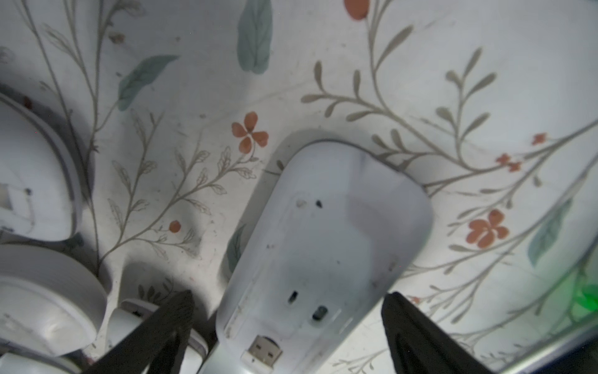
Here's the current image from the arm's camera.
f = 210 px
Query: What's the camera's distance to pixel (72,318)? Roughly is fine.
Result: Pixel (72,318) sits about 10 centimetres away.
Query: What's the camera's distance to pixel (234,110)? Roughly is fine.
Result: Pixel (234,110) sits about 8 centimetres away.
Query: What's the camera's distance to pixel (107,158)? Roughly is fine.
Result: Pixel (107,158) sits about 10 centimetres away.
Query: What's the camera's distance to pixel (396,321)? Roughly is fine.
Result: Pixel (396,321) sits about 9 centimetres away.
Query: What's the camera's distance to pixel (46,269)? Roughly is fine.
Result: Pixel (46,269) sits about 10 centimetres away.
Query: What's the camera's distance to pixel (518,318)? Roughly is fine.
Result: Pixel (518,318) sits about 10 centimetres away.
